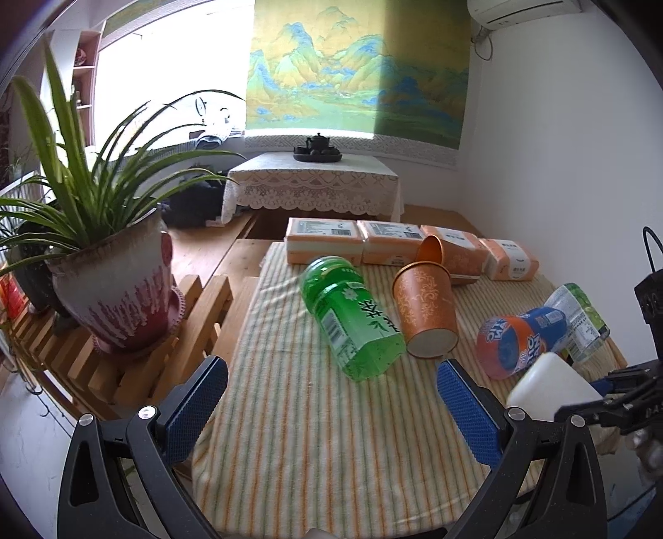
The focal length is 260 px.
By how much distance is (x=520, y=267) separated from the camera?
36.8 cm

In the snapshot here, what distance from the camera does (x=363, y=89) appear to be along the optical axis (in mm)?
1268

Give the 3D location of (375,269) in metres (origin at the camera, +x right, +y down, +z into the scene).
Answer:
(0.064, -0.019, 0.382)

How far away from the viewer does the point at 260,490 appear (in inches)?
5.19

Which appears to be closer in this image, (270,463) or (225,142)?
(270,463)

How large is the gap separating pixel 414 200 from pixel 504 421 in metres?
1.852

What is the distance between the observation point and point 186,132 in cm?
148.8

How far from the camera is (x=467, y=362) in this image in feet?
0.795

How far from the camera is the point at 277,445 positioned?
0.165 meters

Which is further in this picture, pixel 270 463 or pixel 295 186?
pixel 295 186

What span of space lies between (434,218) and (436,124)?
0.673 meters

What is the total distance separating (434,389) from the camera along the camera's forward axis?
216mm

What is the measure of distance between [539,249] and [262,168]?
1.317m

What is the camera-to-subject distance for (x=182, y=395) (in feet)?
0.242

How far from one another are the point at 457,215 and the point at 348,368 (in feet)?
5.965

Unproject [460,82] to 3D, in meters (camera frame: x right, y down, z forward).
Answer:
(0.865, -1.363, 1.174)

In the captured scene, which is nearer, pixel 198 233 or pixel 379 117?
pixel 198 233

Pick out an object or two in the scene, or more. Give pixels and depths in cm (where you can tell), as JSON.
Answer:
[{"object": "orange-blue bottle", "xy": [518, 336], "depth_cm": 19.2}, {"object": "green-labelled bottle", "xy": [354, 323], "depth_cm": 20.5}, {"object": "potted plant", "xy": [112, 273]}, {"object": "white cup", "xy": [547, 390]}, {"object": "tablecloth", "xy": [311, 435], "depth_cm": 17.5}]
